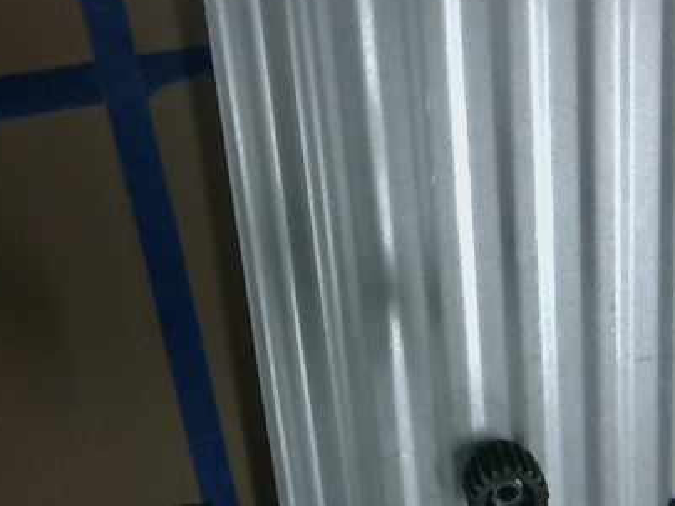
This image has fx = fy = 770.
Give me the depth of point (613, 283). Around 7.6 inches
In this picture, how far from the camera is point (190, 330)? Around 7.9 inches
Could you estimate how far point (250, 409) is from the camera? Around 8.2 inches
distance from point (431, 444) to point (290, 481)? Around 1.5 inches
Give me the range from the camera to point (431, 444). Around 8.2 inches
